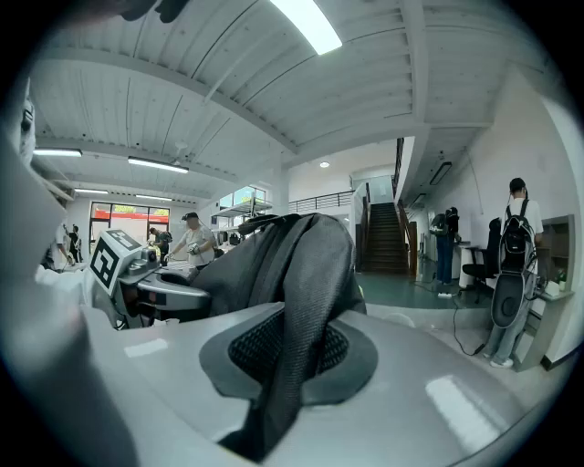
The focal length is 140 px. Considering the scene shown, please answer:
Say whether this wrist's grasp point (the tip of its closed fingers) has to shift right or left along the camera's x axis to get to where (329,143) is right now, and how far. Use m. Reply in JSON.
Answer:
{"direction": "right", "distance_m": 0.602}

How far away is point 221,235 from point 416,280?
777.7cm

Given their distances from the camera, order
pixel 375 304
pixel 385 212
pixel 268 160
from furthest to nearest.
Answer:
pixel 385 212
pixel 268 160
pixel 375 304

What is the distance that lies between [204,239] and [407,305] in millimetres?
3214

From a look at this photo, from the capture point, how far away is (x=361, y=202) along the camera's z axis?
4.900 metres

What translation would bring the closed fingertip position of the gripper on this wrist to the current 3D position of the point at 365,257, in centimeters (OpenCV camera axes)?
(223.3, 69.0, 372.0)

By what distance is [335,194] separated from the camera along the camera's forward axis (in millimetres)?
7731

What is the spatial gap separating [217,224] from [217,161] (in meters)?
4.448

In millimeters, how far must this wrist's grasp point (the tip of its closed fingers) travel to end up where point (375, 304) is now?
2188

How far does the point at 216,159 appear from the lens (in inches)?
98.91

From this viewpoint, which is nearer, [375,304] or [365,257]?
[375,304]

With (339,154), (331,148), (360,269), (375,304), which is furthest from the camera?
(339,154)

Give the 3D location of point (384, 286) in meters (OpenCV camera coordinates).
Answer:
(1.780, 1.032, 2.244)

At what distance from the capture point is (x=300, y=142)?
2.172 m

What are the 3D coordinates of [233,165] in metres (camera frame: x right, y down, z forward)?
(-1.353, -1.563, 2.846)

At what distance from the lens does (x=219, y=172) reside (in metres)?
3.028

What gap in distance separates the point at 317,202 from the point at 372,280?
645.4cm

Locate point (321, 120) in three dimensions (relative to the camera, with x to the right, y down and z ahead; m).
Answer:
(0.432, -1.625, 1.637)

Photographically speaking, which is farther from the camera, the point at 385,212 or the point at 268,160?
the point at 385,212

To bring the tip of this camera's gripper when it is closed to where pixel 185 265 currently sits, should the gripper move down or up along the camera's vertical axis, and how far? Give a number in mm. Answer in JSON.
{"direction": "down", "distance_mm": 461}

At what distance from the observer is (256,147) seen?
89.29 inches

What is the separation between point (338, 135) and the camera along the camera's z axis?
70.42 inches

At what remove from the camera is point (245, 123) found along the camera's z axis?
1507 millimetres

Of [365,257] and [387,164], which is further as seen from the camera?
[387,164]

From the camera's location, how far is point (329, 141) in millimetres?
1885

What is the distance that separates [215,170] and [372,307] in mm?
4141

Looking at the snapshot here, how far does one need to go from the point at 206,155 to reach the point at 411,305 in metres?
4.350
